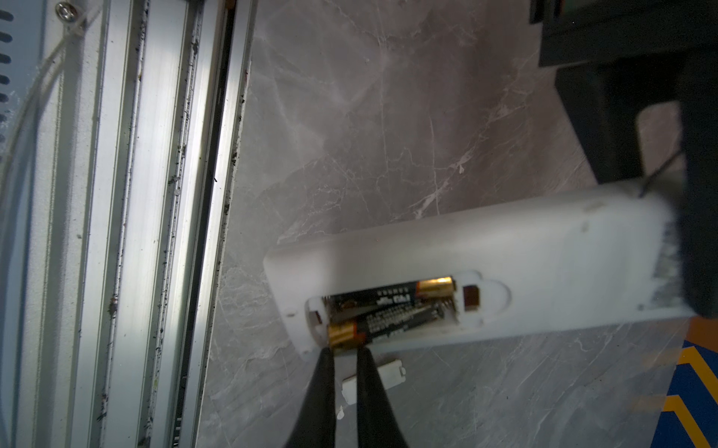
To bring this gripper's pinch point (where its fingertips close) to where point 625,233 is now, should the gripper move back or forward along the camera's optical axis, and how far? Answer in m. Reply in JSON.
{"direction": "back", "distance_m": 0.021}

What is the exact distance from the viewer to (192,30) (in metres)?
0.17

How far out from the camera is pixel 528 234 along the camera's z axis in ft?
0.25

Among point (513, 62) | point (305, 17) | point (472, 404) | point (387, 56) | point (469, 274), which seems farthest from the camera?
point (472, 404)

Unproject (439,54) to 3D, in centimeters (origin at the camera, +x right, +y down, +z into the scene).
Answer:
(7.8, -13.4, 22.1)

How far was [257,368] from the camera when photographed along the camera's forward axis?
21.1cm

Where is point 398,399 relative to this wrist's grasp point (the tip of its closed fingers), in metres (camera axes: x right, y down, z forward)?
(0.050, 0.125, 0.164)

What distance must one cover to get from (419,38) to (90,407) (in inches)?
14.53

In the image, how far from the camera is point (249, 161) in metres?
0.19

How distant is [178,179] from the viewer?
7.13 inches

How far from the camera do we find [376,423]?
61mm

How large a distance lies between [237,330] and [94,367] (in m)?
0.10

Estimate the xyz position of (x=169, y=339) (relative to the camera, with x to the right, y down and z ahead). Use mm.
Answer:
(-139, 89, 193)

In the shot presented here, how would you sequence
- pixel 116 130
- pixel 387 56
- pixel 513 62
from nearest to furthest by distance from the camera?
1. pixel 116 130
2. pixel 387 56
3. pixel 513 62

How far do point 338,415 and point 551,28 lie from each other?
0.967 ft

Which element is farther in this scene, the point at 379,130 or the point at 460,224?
the point at 379,130

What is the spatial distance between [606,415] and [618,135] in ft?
1.70

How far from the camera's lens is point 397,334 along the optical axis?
92 millimetres

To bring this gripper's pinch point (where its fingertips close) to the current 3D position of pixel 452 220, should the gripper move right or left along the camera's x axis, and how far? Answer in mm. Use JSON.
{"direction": "right", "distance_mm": 35}

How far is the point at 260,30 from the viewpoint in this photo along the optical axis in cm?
18.0

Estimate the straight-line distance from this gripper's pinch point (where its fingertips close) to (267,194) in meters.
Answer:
0.14

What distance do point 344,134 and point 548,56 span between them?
14.0cm

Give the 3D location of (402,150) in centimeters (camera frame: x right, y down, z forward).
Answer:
(4.6, -5.5, 22.3)

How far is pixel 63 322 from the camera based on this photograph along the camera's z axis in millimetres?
170

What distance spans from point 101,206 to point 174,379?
0.13 meters

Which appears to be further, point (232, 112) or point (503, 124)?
point (503, 124)
